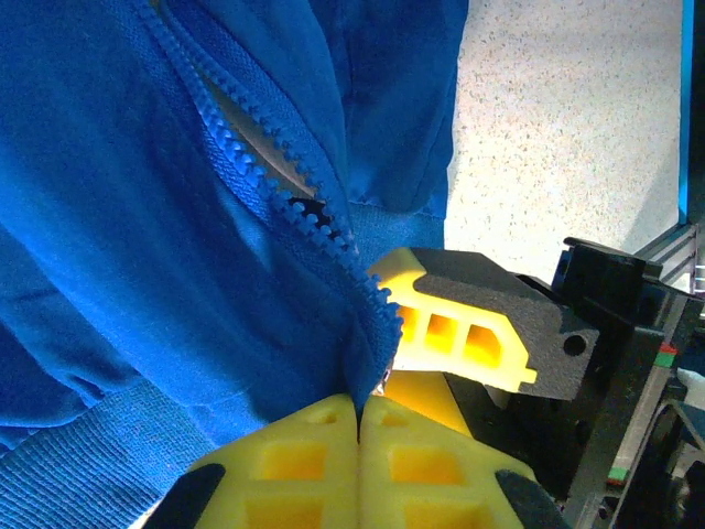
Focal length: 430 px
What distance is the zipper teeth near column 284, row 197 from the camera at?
Its depth is about 8.3 cm.
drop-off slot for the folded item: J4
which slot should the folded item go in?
slot J4
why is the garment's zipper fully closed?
It isn't fully closed, there's an open gap between the two rows of teeth.
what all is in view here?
A blue zip-up garment, yellow and black gripper fingers, black robot hardware and a pale speckled surface.
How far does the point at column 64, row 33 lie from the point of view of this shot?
The camera is 7.9 cm from the point at column 64, row 33.
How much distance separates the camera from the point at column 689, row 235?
The depth is 58.3 cm.
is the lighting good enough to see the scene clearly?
yes, bright and clear
